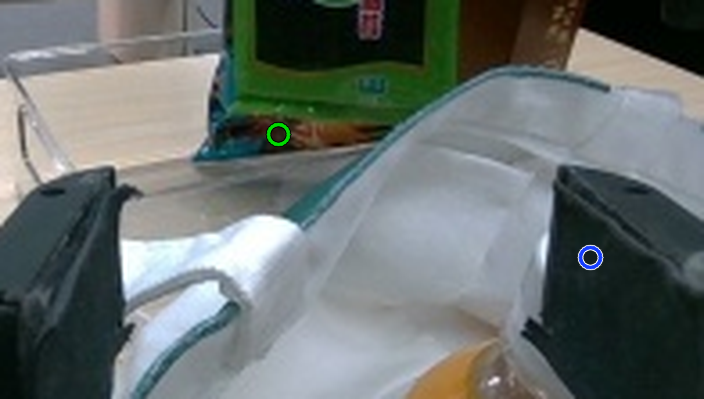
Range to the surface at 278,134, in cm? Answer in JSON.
{"result_cm": 43.1}

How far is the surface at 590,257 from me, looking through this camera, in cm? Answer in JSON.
{"result_cm": 9.4}

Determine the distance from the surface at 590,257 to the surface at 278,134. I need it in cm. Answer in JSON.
{"result_cm": 34.7}

